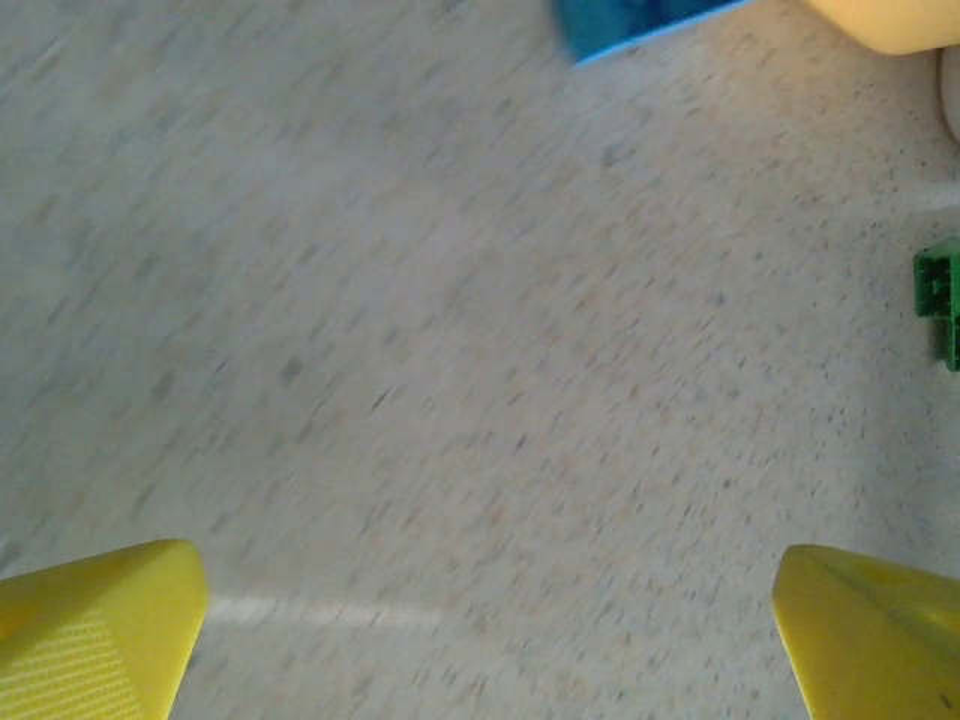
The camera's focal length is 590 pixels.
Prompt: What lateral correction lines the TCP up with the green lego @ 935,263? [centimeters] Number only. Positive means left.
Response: -21.5

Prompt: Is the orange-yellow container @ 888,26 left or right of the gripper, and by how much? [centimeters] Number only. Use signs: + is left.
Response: -13.8

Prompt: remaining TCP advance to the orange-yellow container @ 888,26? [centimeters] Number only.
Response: 16.7

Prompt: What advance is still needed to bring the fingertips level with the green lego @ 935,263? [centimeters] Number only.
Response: 20.6

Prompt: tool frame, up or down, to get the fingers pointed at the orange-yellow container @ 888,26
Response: up

